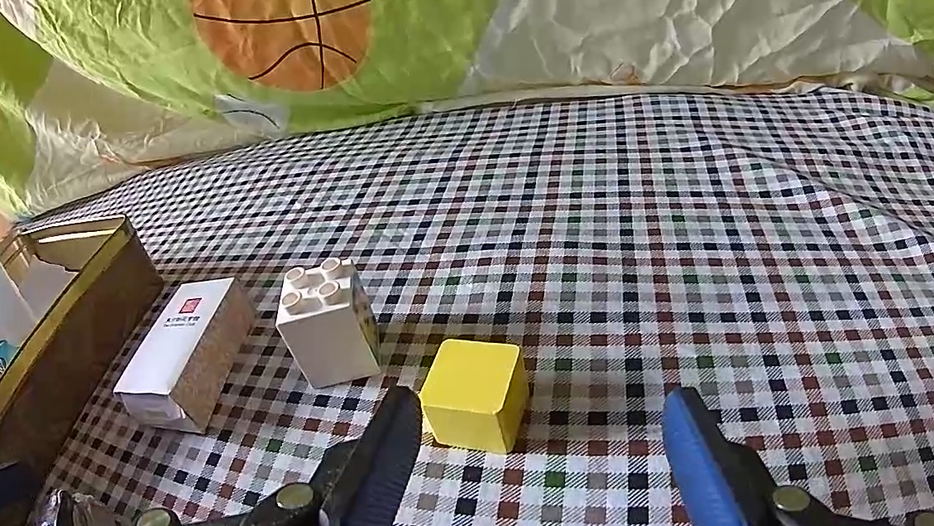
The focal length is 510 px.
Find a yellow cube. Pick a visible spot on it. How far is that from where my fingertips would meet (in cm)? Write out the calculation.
Where the fingertips would meet: at (543, 405), depth ≈ 12.9 cm
Yellow cube: at (474, 395), depth ≈ 15.5 cm
Forward = object depth − fingertip depth = 15.5 − 12.9 = 2.6 cm
Right of the fingertips ≈ -2.1 cm
Down from the fingertips ≈ 0.4 cm
Total distance = √(forward² + right² + down²) = √(2.6² + (-2.1)² + 0.4²) = 3.4 cm
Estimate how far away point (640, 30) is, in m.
0.342
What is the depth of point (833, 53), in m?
0.341
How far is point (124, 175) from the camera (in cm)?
41.2
